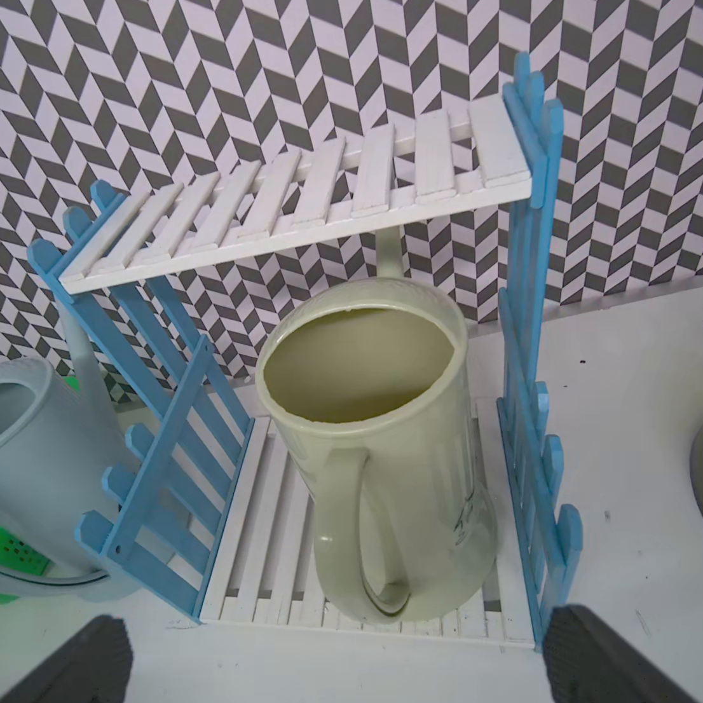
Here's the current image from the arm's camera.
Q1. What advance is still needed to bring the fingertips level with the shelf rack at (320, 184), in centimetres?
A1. 19.2

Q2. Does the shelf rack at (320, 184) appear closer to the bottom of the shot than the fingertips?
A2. no

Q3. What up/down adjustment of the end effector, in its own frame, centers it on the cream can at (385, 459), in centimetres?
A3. down: 3.8

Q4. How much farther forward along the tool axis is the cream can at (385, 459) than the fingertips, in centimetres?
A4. 10.6

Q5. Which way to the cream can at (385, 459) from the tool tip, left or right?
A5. right

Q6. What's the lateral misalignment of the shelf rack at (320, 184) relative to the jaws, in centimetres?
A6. right: 1.0

